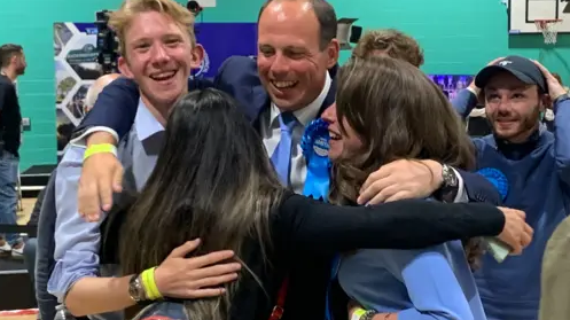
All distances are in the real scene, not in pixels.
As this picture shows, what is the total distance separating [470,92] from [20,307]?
427 cm

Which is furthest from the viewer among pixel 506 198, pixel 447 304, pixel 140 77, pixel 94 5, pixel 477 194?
pixel 94 5

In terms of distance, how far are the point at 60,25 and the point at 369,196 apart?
33.2ft

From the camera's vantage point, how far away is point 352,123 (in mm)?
1520

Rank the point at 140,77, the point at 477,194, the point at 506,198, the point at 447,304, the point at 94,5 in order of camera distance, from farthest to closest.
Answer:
1. the point at 94,5
2. the point at 506,198
3. the point at 140,77
4. the point at 477,194
5. the point at 447,304

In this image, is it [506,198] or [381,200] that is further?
[506,198]

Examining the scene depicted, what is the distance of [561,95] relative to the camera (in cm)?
256

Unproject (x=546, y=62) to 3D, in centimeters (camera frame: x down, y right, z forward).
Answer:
(-157, 420, 1137)

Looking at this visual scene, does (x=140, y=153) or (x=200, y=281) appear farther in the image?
(x=140, y=153)

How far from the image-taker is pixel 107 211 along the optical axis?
5.00 ft

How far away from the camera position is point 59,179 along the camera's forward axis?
178 cm

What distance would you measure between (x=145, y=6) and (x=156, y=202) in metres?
0.64

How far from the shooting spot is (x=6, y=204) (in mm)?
7191

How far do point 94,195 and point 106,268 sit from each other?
0.89 feet

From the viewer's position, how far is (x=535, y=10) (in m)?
11.2

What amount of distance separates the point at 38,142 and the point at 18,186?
203 centimetres

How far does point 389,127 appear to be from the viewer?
1.49 m

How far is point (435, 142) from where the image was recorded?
5.04ft

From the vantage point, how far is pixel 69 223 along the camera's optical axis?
1.63 m

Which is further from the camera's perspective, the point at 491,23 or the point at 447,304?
the point at 491,23

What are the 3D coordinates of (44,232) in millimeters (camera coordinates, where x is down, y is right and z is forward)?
(241, -802, 2335)

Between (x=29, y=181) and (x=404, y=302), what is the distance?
889cm

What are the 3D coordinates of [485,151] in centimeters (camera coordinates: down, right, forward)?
(-3, 73, 256)
